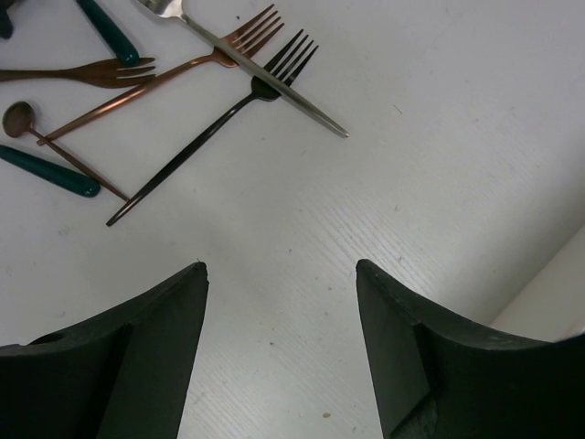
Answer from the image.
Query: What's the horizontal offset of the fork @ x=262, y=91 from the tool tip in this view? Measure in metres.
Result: left 0.019 metres
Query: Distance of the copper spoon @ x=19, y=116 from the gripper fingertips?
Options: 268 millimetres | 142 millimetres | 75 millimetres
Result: 268 millimetres
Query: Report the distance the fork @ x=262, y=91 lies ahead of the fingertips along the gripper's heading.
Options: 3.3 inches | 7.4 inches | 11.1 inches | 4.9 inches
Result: 7.4 inches
